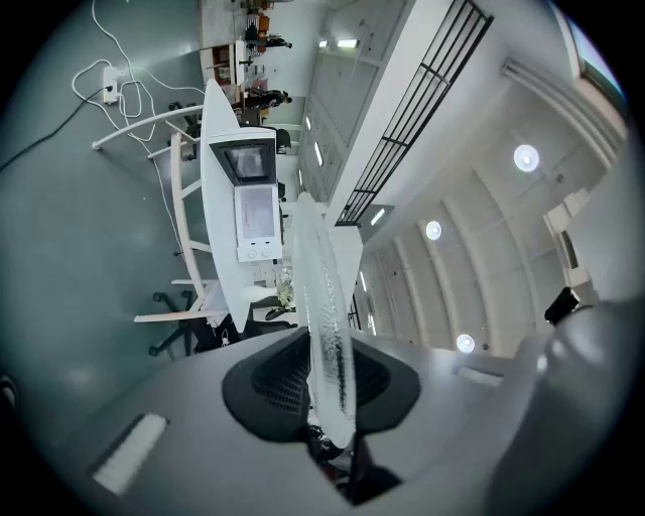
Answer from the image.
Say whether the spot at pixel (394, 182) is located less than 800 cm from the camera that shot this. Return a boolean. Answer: true
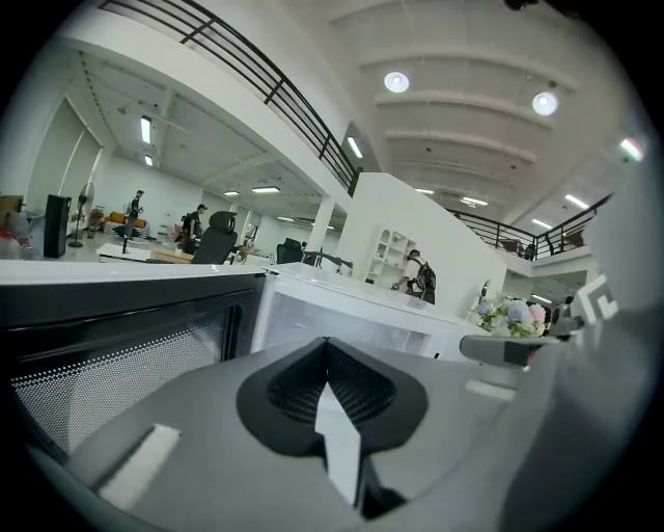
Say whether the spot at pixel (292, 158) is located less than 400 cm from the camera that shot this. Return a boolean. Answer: true
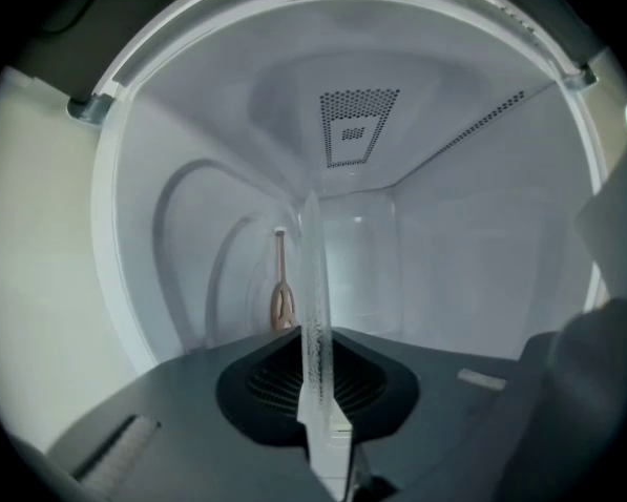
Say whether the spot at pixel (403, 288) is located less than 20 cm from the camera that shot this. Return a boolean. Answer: false
